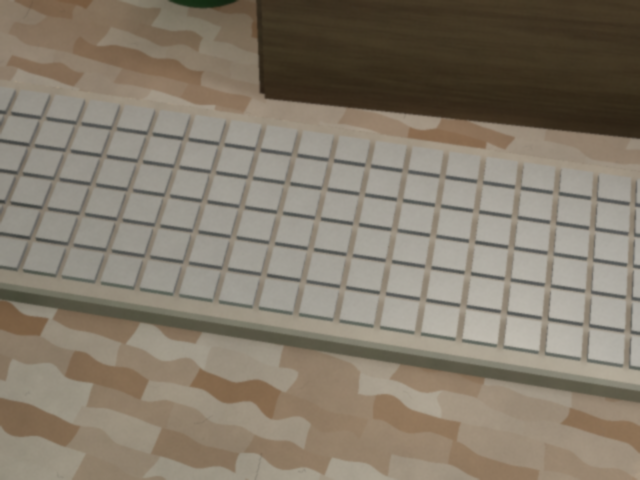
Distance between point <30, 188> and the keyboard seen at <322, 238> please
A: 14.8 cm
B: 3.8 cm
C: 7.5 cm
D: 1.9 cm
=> A
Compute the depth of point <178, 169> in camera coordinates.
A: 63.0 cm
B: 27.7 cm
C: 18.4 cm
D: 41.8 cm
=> A
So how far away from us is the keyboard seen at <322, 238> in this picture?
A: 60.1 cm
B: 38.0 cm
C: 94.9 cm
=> A
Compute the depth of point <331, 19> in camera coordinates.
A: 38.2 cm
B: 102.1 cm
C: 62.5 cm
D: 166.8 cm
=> C
